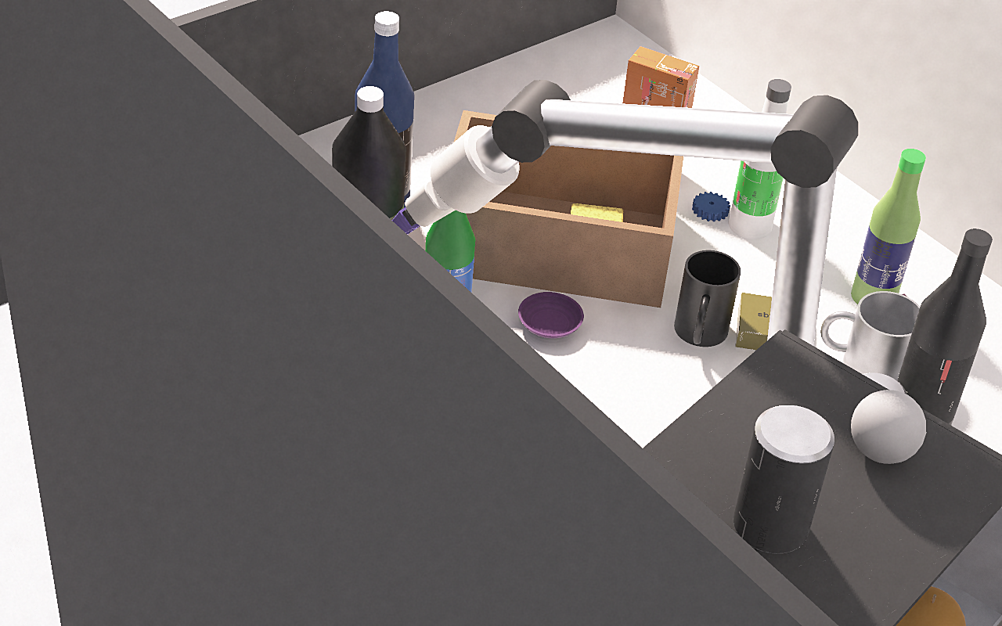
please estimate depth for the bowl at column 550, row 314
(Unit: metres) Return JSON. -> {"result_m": 2.20}
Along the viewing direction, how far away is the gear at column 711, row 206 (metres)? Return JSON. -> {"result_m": 2.38}
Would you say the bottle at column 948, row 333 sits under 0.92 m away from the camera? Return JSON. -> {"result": false}
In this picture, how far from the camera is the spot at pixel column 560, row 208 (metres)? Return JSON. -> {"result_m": 2.37}
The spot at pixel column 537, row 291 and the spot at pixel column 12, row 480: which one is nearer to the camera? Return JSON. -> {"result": "spot at pixel column 537, row 291"}
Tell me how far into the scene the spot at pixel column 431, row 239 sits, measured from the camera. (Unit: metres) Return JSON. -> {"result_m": 2.07}
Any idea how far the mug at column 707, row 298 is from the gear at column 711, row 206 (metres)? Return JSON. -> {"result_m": 0.29}
